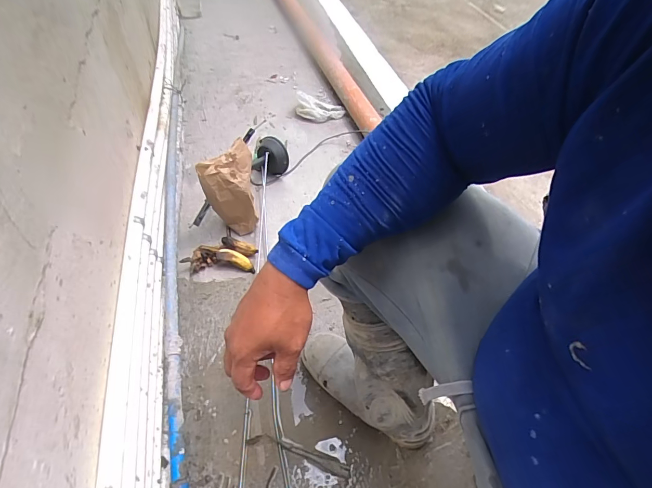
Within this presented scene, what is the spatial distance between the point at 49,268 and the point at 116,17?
56.1cm

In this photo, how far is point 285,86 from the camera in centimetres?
143.3

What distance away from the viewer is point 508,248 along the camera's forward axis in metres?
0.431

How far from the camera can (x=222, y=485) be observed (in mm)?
630

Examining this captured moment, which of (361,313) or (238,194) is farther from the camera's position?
(238,194)

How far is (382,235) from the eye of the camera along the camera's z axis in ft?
1.287

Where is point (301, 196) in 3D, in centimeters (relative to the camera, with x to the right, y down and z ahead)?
(-7.3, -14.2, 109.2)

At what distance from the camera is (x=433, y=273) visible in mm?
414

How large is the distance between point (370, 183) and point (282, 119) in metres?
1.028

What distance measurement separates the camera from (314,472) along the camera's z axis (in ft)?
2.128

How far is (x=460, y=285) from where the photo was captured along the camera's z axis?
0.412 metres

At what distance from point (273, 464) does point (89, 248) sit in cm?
47.7

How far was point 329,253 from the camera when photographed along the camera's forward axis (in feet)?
1.195

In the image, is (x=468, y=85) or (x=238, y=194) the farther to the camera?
(x=238, y=194)

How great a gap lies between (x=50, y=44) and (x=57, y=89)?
5.0cm

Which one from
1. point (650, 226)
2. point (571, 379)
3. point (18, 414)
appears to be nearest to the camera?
point (650, 226)

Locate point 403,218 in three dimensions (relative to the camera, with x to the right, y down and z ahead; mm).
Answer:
(80, -27, 377)

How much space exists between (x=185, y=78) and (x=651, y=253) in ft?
4.653

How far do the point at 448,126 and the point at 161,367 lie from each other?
602 mm

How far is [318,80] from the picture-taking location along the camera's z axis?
1530mm

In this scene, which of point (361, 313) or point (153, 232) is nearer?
point (361, 313)

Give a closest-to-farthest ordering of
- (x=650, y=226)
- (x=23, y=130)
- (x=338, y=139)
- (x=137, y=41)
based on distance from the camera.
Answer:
(x=650, y=226)
(x=23, y=130)
(x=137, y=41)
(x=338, y=139)

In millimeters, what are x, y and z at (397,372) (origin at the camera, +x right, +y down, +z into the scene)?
(111, 199, 566)
